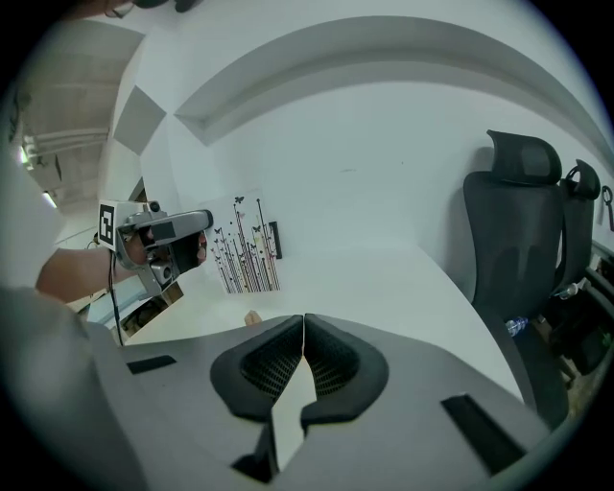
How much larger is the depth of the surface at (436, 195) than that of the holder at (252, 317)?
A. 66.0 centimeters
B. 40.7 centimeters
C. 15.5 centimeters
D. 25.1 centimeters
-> C
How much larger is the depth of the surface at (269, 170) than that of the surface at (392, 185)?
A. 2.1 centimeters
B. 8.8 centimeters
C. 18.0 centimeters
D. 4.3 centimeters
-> B
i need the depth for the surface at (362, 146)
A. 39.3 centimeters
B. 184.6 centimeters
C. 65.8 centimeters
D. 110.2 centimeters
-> A
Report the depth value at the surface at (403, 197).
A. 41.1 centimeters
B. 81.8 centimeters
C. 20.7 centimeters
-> A
